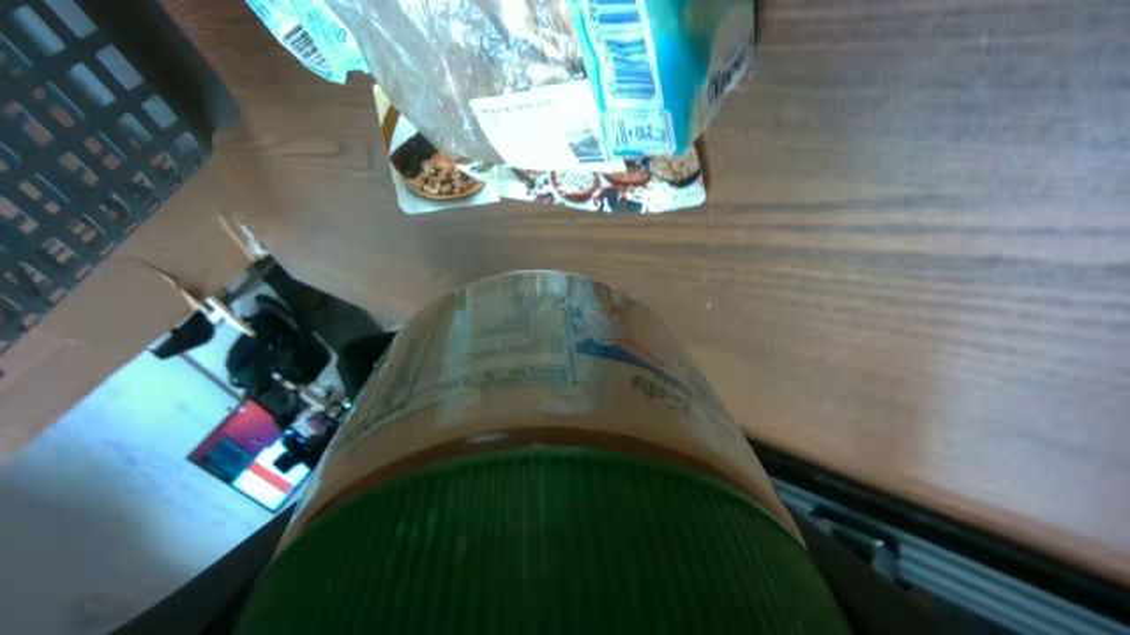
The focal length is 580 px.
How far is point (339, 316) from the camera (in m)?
3.445
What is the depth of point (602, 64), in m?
0.138
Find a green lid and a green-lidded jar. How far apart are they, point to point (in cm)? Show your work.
Green lid: pixel (539, 538), depth ≈ 5.5 cm
Green-lidded jar: pixel (539, 500), depth ≈ 5.8 cm
Difference in the image plane ≈ 0.3 cm
Depth difference = 5.8 - 5.5 = 0.3 cm
Straight-line distance = sqrt(difference in the image plane^2 + depth difference^2) = sqrt(0.3^2 + 0.3^2) = 0.4 cm
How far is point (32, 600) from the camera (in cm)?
305.7
